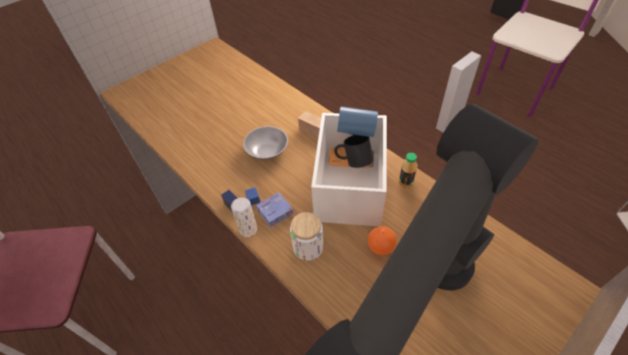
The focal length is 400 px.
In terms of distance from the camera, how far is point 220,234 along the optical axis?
223.2cm

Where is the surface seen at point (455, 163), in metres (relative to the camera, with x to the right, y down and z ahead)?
(0.228, -0.023, 0.643)

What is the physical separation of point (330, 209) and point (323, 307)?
0.891 feet

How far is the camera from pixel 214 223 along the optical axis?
227.9 cm

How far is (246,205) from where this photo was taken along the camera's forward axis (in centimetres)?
109.8

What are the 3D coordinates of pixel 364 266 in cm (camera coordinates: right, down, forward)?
(14.0, 24.7, 111.4)

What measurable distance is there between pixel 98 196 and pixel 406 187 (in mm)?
1985

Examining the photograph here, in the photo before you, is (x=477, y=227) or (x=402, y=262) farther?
(x=477, y=227)

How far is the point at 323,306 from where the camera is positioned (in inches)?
41.15

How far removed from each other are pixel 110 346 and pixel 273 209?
4.119 feet

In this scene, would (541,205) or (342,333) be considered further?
(541,205)

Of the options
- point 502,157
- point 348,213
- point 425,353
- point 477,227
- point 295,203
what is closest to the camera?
point 502,157

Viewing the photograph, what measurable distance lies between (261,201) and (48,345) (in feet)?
4.674

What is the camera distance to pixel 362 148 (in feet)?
3.932

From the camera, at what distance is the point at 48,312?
1506mm

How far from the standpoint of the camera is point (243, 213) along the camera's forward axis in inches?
43.07

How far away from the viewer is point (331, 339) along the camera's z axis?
569mm
